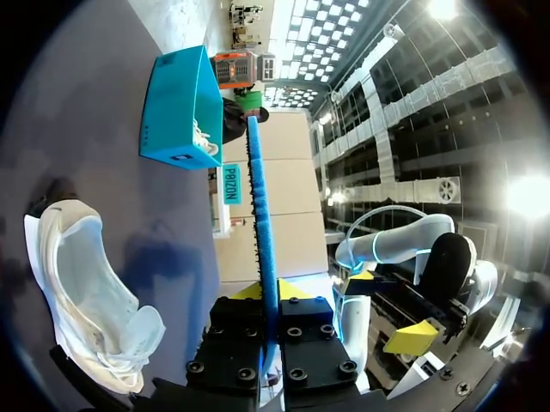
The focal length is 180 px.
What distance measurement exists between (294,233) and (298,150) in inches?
46.20

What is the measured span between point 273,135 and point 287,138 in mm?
205

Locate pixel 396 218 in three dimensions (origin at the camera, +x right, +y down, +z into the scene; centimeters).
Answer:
(324.1, 21.1, 398.4)

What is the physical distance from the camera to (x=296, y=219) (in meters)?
2.333

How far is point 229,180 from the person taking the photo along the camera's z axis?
175.8 cm

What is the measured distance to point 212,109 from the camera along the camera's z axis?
653mm

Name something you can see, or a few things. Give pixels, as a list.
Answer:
- insole (259, 215)
- sneaker (87, 293)

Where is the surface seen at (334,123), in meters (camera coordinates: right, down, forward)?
(2.371, -3.372, 6.155)

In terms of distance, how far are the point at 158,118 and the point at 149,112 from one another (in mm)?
37

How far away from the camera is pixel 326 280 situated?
2.003 meters

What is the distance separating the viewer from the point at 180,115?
31.3 centimetres

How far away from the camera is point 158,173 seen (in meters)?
0.416

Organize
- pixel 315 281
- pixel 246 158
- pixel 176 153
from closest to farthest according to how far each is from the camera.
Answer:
1. pixel 176 153
2. pixel 315 281
3. pixel 246 158

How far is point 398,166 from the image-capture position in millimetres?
3837

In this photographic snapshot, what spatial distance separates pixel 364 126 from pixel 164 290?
5.855 metres

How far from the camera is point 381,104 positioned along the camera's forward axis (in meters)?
3.704

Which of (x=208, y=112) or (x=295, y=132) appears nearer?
(x=208, y=112)

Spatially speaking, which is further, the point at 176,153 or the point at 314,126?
the point at 314,126
